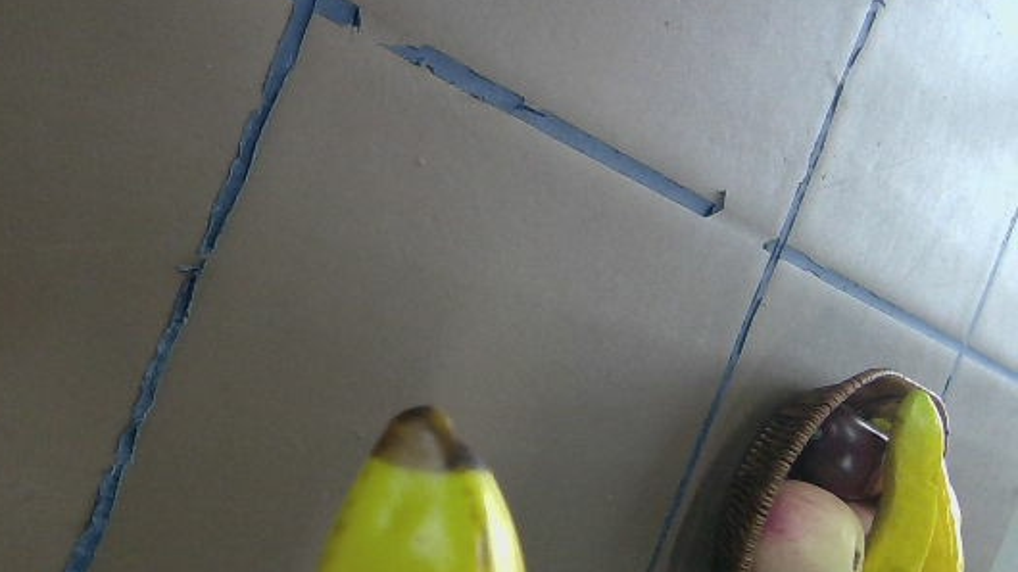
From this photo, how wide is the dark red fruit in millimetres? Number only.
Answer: 52
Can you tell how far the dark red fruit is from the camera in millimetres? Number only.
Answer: 595
